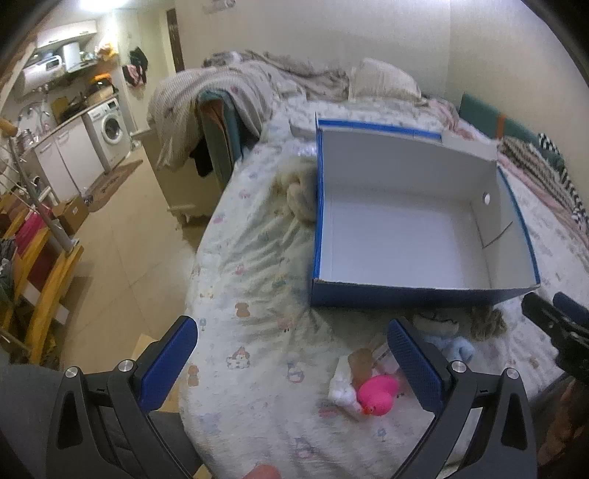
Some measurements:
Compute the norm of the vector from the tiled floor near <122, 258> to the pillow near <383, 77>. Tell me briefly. ~173.7 centimeters
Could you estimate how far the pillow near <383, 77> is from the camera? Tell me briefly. The camera is 88.2 centimeters from the pillow near <383, 77>.
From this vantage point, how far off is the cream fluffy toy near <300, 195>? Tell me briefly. I'd estimate 37.1 centimeters.
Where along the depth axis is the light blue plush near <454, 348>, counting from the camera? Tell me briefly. Roughly 17.9 centimeters from the viewpoint.
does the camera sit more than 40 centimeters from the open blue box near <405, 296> nope
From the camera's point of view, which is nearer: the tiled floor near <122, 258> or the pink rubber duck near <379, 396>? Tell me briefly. The pink rubber duck is closer to the camera.
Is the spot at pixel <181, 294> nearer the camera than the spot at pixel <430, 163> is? nope
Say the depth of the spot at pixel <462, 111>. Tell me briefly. It's about 103.4 centimeters away.
